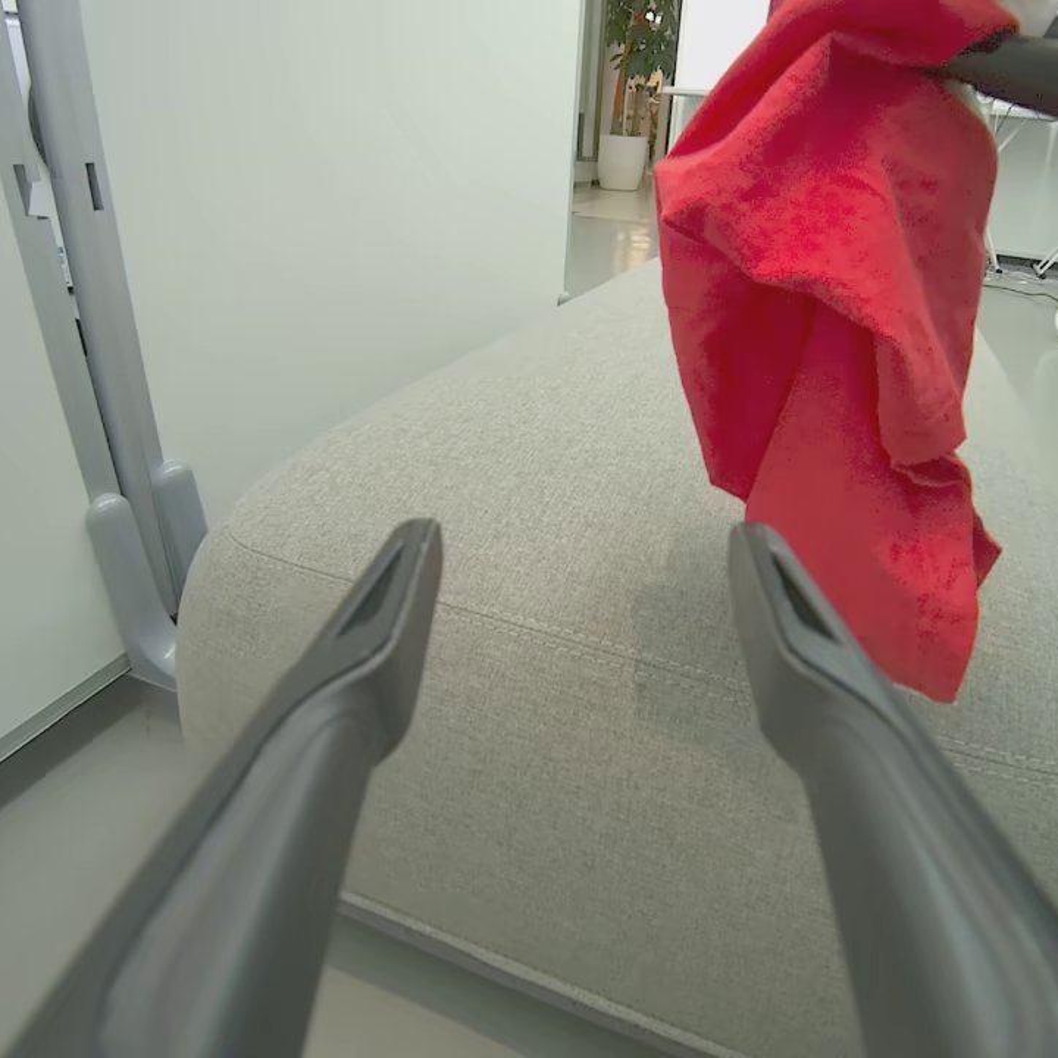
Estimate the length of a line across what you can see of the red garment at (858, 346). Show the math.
True size: about 9.1 cm
Edge pixels: (675, 341), (971, 350)
Size in the image = sqrt((971 - 675)^2 + (350 - 341)^2) = 296 px
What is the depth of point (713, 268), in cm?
22.1
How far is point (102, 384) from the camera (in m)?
0.60
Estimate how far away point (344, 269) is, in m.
0.85
